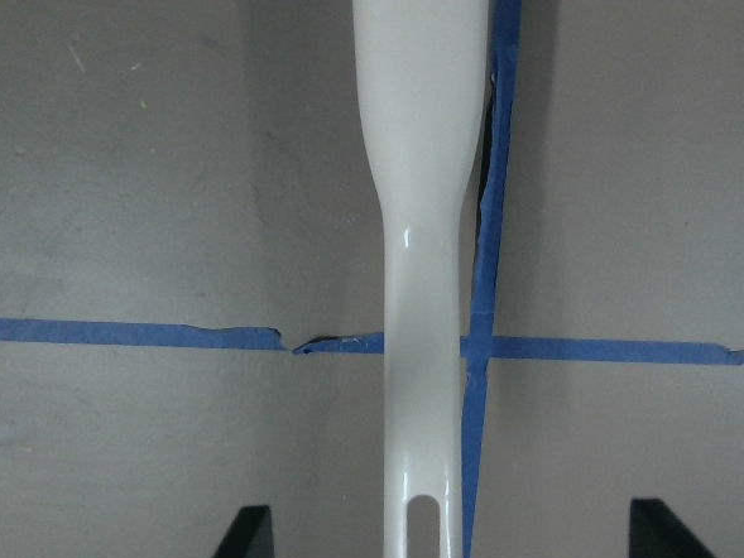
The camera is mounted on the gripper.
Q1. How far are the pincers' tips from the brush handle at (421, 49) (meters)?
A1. 0.131 meters

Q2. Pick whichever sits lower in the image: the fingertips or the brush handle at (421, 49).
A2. the fingertips

